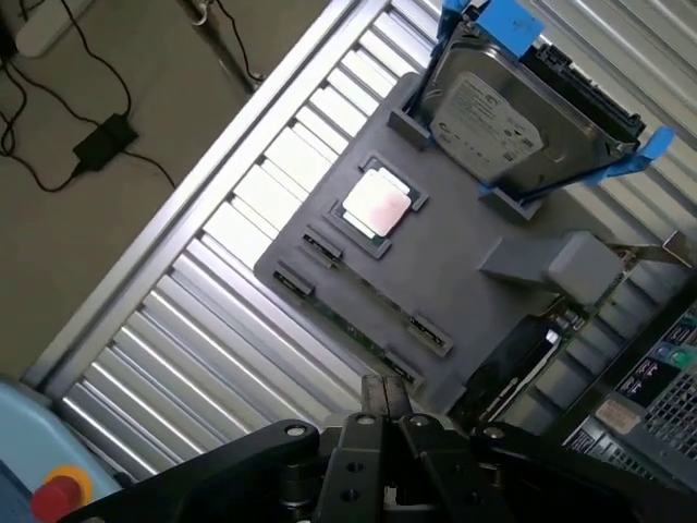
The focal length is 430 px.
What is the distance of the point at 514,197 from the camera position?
321 mm

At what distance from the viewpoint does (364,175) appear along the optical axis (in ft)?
1.073

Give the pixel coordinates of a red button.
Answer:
(54, 494)

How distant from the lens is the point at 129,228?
1.204 metres

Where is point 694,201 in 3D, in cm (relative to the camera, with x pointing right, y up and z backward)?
(28.4, 5.4, -34.8)

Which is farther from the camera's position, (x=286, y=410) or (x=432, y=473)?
(x=286, y=410)

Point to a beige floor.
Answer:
(119, 247)

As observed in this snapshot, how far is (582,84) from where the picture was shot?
0.626 feet

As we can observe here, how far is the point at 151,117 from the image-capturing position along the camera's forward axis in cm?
118.8

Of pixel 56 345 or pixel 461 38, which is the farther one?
pixel 56 345

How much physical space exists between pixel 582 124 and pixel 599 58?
206 mm

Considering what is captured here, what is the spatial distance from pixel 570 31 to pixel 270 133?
0.257 m

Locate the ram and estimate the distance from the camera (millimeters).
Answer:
[346,325], 347 millimeters

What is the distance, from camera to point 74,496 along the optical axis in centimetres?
31.0

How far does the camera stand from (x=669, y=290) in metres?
0.351

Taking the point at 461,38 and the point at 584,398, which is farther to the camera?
the point at 584,398

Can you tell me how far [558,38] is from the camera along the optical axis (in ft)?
1.130

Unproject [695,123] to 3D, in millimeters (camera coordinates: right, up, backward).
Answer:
(284, 116, -346)

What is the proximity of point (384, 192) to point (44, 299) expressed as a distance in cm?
127.7

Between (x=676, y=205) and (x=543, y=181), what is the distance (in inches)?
6.65
